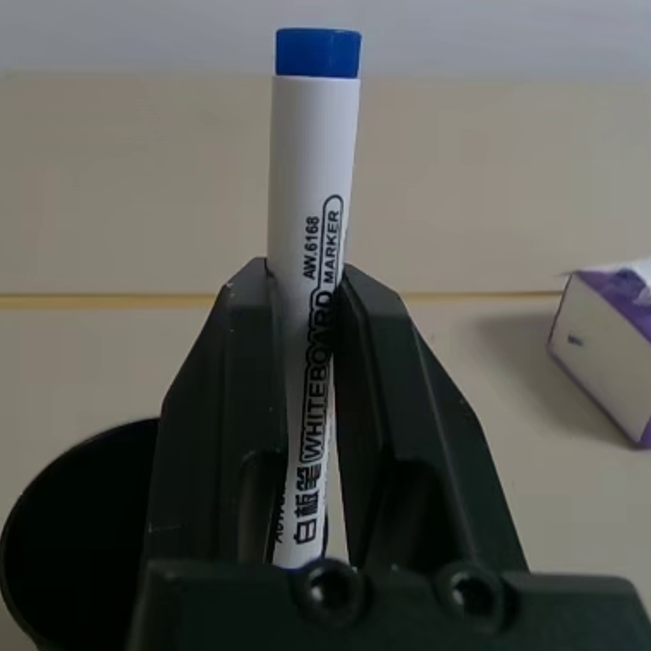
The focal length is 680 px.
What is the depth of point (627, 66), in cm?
107.7
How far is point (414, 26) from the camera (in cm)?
100.8
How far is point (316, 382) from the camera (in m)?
0.121
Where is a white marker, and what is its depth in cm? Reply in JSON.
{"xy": [316, 88], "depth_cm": 10.6}
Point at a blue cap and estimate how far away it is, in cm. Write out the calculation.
Pixel: (308, 50)
Edge pixels: (277, 50), (360, 55)
Apparent span = sqrt((360 - 277)^2 + (55 - 50)^2) = 83 px
True span ≈ 1.3 cm
Depth = focal length * true span / apparent span = 680 * 1.3 / 83 = 10.7 cm
